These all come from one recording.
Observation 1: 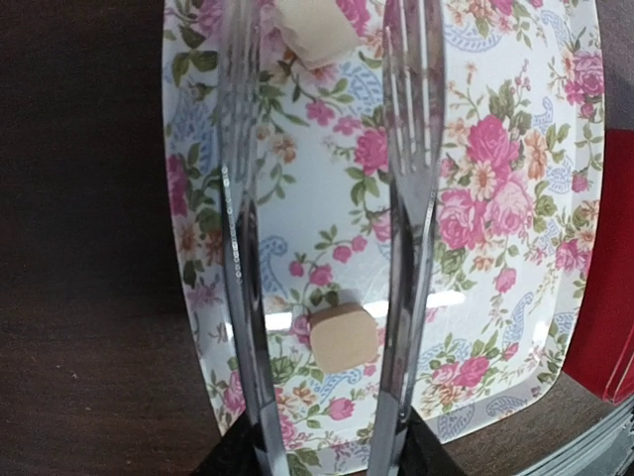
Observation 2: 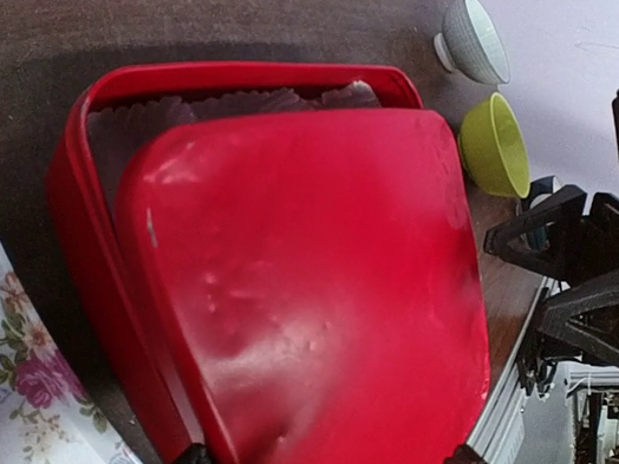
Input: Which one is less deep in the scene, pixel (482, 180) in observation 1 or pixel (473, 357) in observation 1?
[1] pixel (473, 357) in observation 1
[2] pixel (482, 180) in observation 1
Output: 2
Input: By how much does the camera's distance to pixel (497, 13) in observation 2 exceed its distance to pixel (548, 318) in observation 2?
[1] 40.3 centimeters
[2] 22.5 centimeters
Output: 1
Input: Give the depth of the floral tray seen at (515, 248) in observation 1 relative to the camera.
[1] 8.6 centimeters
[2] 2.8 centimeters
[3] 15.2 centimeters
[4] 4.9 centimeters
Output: 3
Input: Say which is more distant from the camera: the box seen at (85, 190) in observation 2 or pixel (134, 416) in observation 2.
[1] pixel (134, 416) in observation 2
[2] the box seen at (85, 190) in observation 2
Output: 1
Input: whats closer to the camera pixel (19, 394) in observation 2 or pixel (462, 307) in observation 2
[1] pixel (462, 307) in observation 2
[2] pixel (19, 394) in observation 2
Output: 2
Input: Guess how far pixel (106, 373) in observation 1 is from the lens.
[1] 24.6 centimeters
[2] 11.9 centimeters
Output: 2
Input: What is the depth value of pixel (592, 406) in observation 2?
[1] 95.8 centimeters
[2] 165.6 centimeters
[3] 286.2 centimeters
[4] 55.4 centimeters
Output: 1
